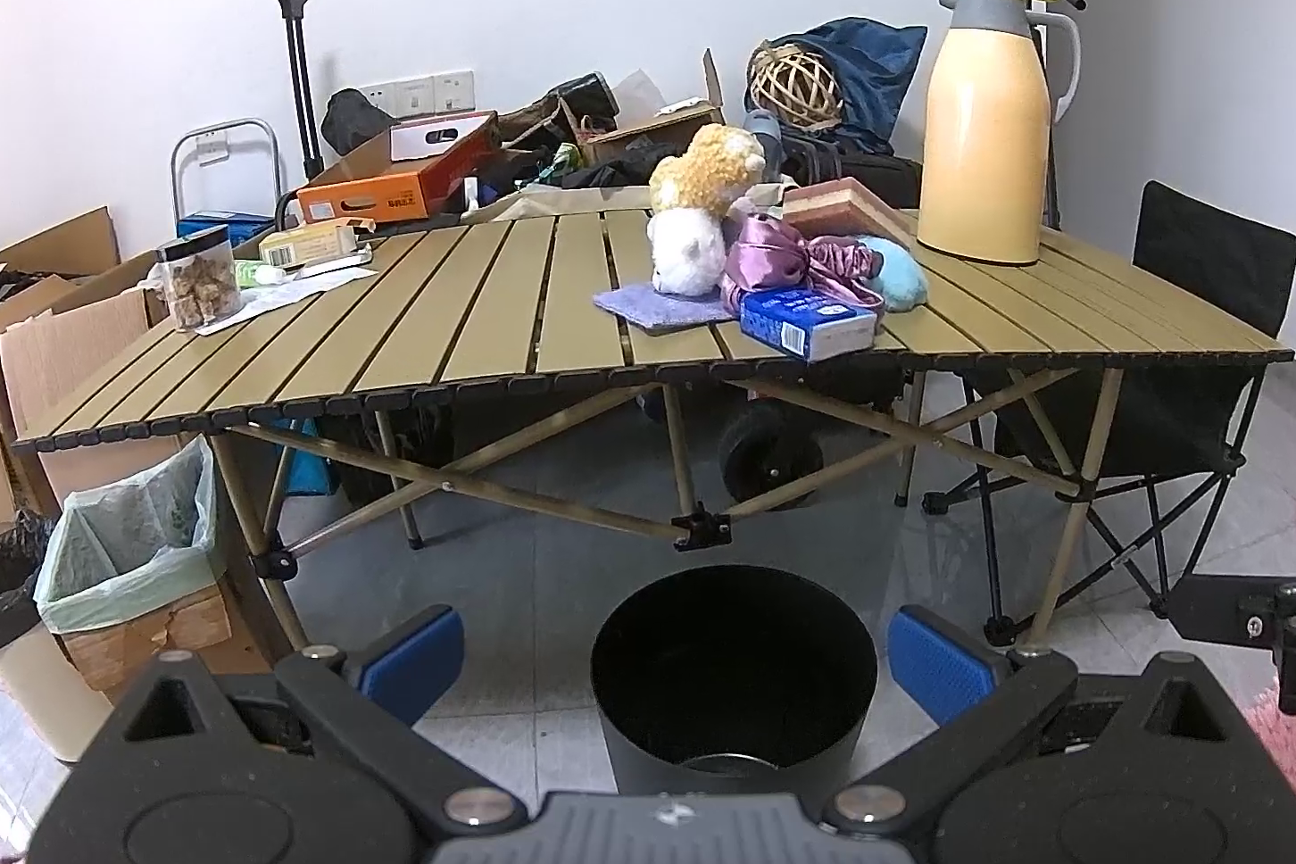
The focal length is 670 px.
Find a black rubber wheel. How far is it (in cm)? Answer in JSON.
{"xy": [763, 449], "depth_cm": 106.0}
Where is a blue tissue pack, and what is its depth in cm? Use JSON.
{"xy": [803, 324], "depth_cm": 38.3}
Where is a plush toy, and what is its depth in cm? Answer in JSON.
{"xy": [693, 186], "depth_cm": 46.8}
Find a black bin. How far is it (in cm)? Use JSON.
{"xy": [734, 678], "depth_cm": 62.7}
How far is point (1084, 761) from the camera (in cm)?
5.9
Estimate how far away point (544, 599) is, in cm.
93.3
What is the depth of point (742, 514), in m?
0.564
